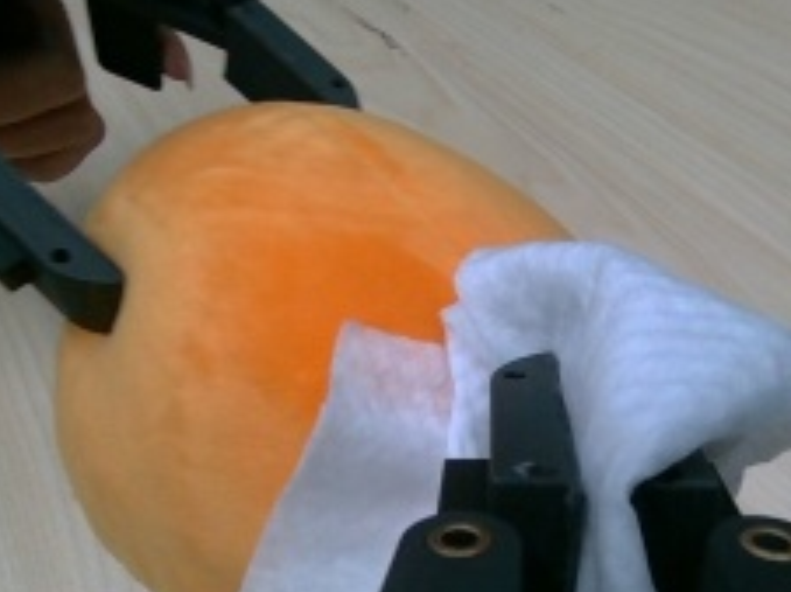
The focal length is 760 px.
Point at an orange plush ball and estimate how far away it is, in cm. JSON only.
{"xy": [295, 218], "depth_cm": 13.0}
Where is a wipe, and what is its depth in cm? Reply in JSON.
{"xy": [687, 373], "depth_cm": 8.9}
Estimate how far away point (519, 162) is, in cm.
30.7
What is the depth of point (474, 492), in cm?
8.5
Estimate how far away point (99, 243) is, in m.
0.14
